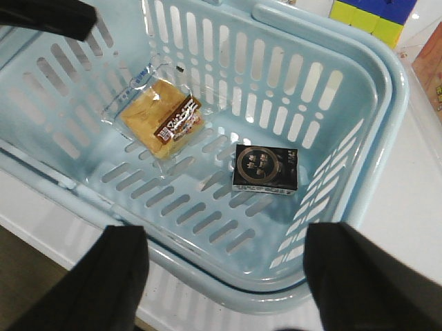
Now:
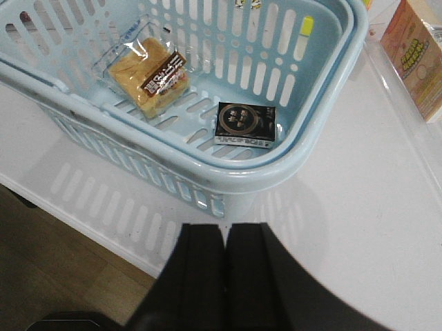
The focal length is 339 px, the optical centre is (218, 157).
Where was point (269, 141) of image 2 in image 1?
[291, 190]
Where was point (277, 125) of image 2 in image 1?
[300, 167]
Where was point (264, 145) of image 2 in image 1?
[285, 193]
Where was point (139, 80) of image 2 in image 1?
[152, 125]
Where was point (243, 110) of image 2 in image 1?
[263, 154]
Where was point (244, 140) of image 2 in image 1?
[264, 188]
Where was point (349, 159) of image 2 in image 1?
[378, 205]
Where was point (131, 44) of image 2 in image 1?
[143, 87]
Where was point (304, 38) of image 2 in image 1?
[331, 90]
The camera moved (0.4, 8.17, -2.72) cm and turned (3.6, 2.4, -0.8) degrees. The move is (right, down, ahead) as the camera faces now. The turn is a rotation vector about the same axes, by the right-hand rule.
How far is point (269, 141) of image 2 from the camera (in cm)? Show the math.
Same point in image 1: (291, 190)
Lens distortion: small
Corrected for the turn = (291, 190) rotated by (-3.6, -2.4, 0.8) degrees = (276, 212)
Disparity in y = 212 − 141 = 71 px
Pixels from centre = 212 − 157 = 55 px
Depth = (focal length × move down − pixels from centre × move ahead) / disparity = (339 × 8.17 − 55 × (-2.72)) / 71 = (2769.63 − (-149.6)) / 71 = 2919.23 / 71 = 41.1 cm
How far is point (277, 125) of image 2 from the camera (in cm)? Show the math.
Same point in image 1: (300, 167)
Lens distortion: small
Corrected for the turn = (300, 167) rotated by (-3.6, -2.4, 0.8) degrees = (285, 189)
Disparity in y = 189 − 125 = 64 px
Pixels from centre = 189 − 157 = 32 px
Depth = (focal length × move down − pixels from centre × move ahead) / disparity = (339 × 8.17 − 32 × (-2.72)) / 64 = (2769.63 − (-87.04)) / 64 = 2856.67 / 64 = 44.6 cm
